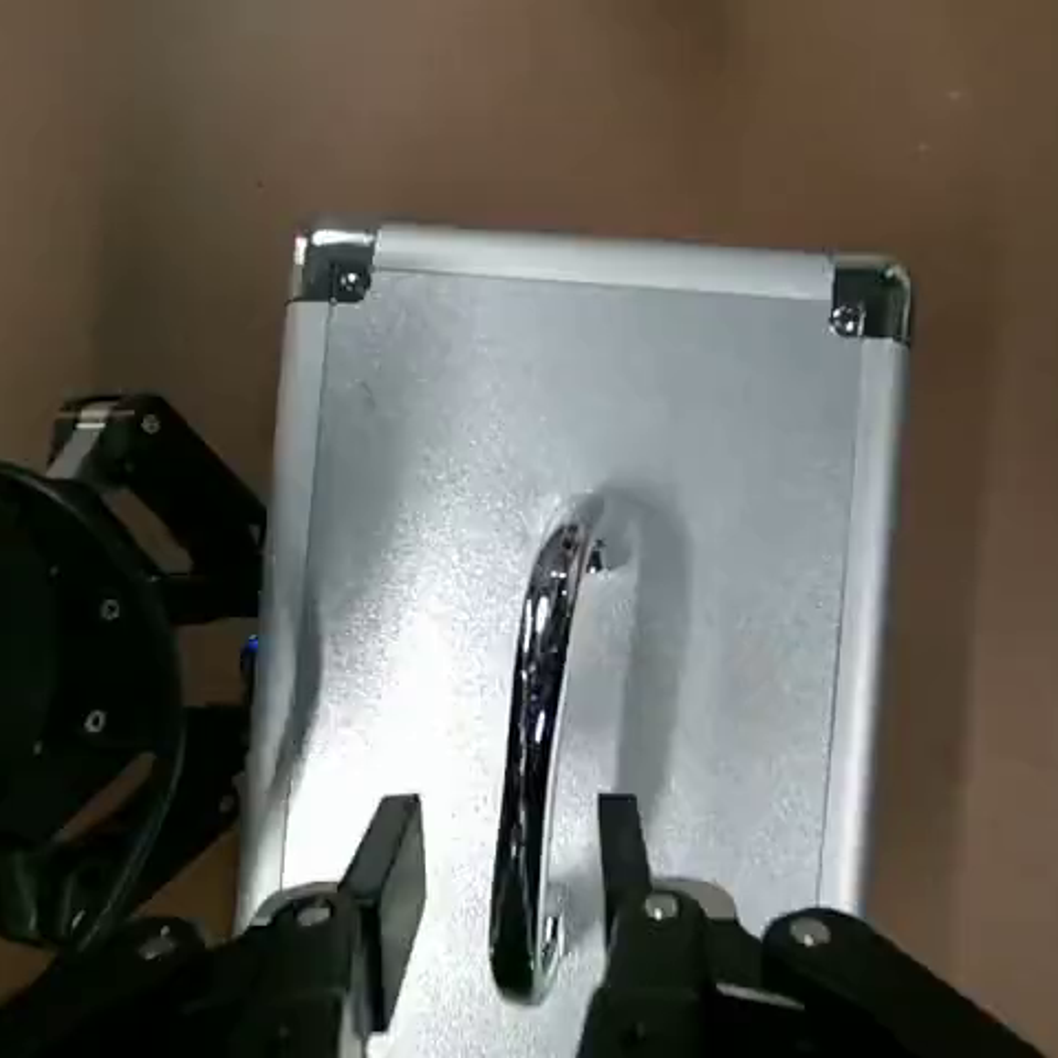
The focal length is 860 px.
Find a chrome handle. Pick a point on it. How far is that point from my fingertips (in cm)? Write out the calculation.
Where the fingertips would meet: at (513, 831), depth ~ 15.6 cm
Chrome handle: at (547, 664), depth ~ 16.6 cm
Ahead = object depth - fingertip depth = 16.6 - 15.6 = 1.0 cm
Right of the fingertips ~ 0.6 cm
Down from the fingertips ~ -2.9 cm
Straight-line distance = sqrt(ahead**2 + right**2 + down**2) = sqrt(1.0**2 + 0.6**2 + (-2.9)**2) = 3.1 cm
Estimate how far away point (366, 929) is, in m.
0.113
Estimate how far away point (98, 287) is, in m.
0.377
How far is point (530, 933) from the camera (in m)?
0.169
